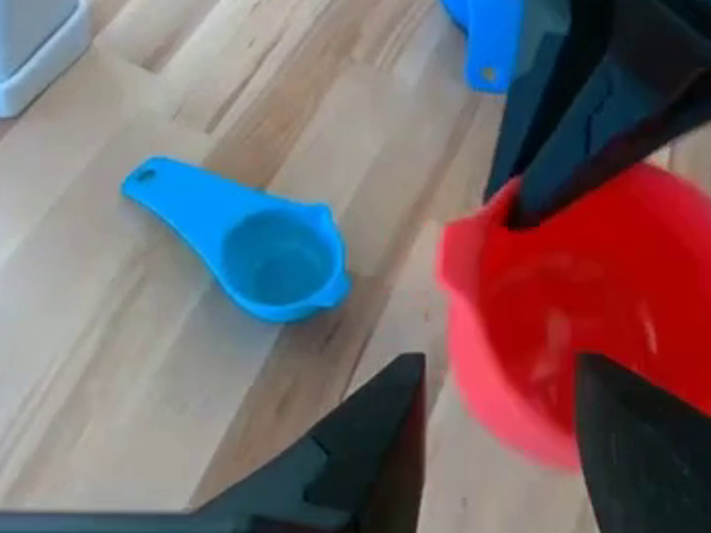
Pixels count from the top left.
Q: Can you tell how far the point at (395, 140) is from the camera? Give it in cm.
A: 40.0 centimeters.
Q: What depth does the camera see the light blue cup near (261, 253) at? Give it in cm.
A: 34.7 centimeters.
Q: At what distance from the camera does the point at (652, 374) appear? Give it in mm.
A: 167 millimeters.
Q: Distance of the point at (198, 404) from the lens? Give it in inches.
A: 12.6 inches.
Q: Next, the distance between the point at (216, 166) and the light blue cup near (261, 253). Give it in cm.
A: 6.6 centimeters.
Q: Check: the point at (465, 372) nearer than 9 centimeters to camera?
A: No.
